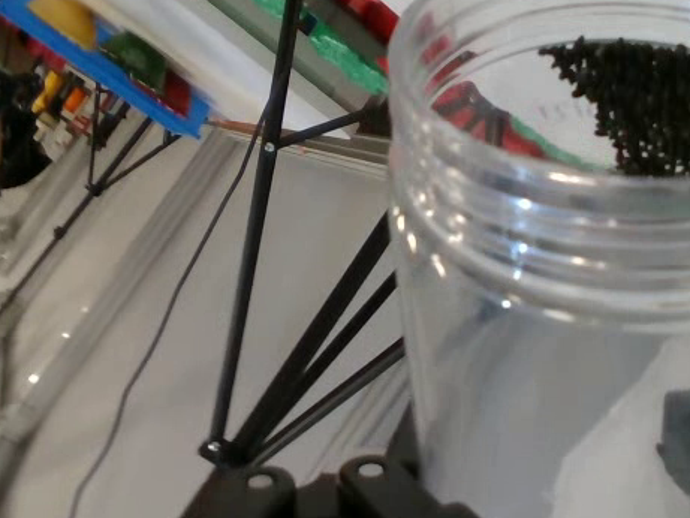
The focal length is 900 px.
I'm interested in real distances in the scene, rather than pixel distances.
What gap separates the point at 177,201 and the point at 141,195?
0.513 metres

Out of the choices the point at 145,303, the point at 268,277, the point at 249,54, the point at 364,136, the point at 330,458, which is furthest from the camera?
the point at 145,303

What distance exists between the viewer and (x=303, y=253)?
1.816 m

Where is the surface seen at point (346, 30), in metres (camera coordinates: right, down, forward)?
(0.002, -0.239, 0.952)

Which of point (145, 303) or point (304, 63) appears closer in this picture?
point (304, 63)

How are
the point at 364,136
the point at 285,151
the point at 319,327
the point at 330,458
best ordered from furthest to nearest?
the point at 285,151, the point at 364,136, the point at 330,458, the point at 319,327

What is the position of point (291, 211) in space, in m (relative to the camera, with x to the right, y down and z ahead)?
(-0.118, -0.104, 1.994)

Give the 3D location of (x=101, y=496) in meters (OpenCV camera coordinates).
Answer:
(-0.542, 0.531, 2.059)

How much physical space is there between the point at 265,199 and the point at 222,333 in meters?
1.125

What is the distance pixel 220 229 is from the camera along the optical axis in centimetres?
235.3

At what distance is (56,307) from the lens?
3562mm

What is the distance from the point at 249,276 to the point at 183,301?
4.825ft

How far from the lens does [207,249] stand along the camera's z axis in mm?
2370

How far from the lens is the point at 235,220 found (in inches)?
90.08

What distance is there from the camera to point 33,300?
13.346 ft

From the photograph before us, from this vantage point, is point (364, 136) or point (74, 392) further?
point (74, 392)

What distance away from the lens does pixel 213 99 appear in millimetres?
1832

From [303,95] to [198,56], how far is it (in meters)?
0.308

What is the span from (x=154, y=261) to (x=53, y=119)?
143.2 centimetres

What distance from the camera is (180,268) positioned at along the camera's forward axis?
8.150 feet

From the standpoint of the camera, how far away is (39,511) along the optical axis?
238.6 centimetres

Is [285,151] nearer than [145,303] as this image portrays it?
Yes

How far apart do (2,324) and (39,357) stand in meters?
0.997
